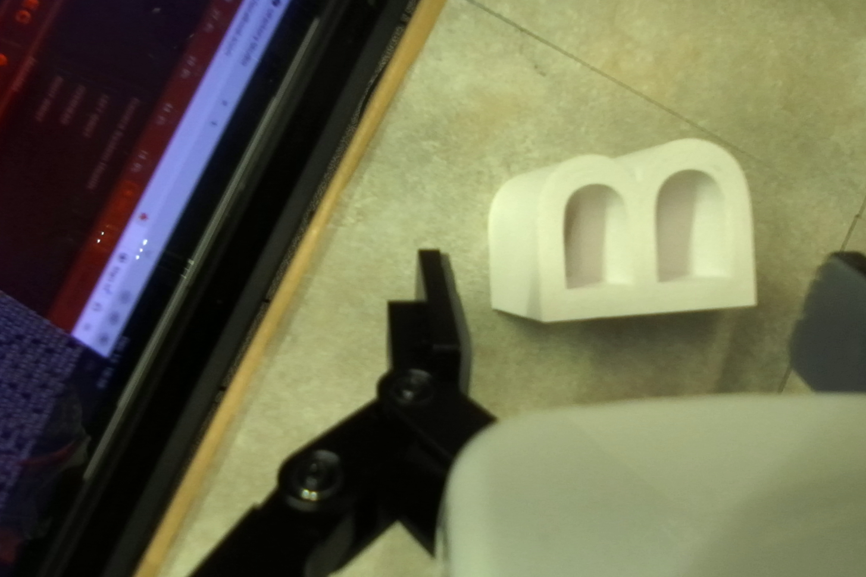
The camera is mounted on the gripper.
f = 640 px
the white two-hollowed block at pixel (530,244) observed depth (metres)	0.18
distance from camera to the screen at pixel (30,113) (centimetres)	21
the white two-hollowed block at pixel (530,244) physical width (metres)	0.04
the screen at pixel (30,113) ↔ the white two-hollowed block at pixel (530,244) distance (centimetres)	17
